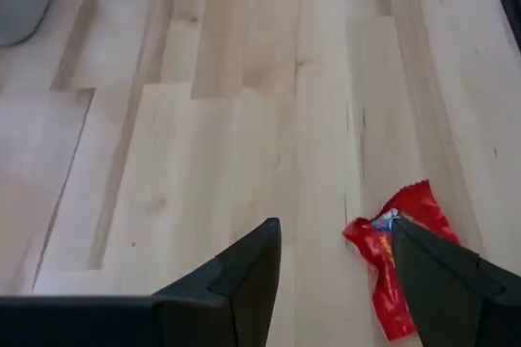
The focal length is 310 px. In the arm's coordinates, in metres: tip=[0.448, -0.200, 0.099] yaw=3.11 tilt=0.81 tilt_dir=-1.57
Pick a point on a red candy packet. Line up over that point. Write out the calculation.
Red candy packet: pixel (412, 203)
Where the gripper would land: (331, 274)
Gap right in the picture ≈ 0.053 m
Gap up in the picture ≈ 0.040 m
Picture right, in the arm's axes = (cos(yaw), sin(yaw)) = (cos(3.11), sin(3.11)) = (-1.000, 0.032)
Picture up, in the arm's axes = (-sin(yaw), cos(yaw)) = (-0.032, -1.000)
Move = gap right × picture right + gap up × picture up = 0.053 × (-1.000, 0.032) + 0.040 × (-0.032, -1.000) = (-0.054, -0.038) m
New position = tip + move = (0.448, -0.200) + (-0.054, -0.038) = (0.394, -0.238) m
Distance to move = √((-0.054)² + (-0.038)²) = 0.066 m
Already lined up (within 0.02 m)? 0.066 ≥ 0.02, so no
